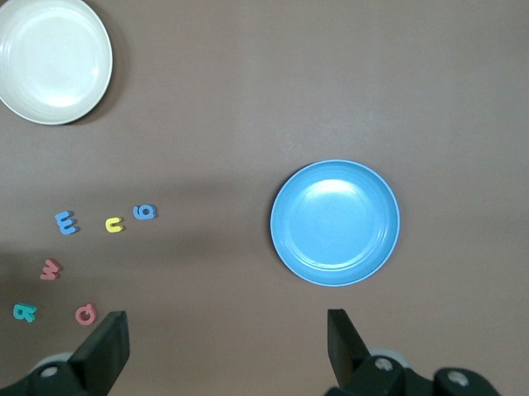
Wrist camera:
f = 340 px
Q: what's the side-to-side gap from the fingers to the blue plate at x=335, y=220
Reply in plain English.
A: From here, 147 mm right.
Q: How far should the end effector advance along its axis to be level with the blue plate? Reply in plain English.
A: 369 mm.
